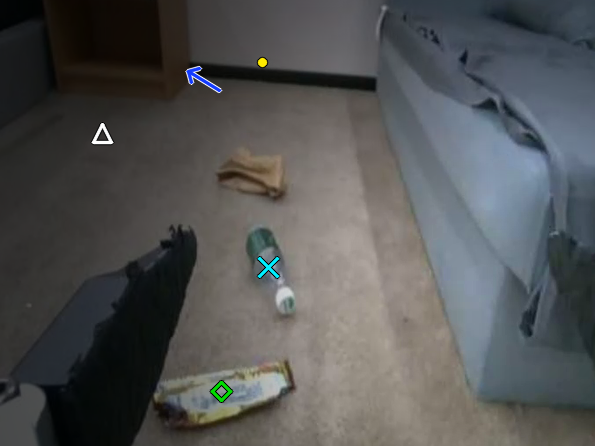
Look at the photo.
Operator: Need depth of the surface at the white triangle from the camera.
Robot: 1.38 m.
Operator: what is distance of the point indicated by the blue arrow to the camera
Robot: 1.92 m.
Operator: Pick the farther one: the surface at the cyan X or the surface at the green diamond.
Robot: The surface at the cyan X.
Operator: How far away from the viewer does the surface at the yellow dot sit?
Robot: 1.93 m.
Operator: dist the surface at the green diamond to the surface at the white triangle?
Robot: 1.00 m.
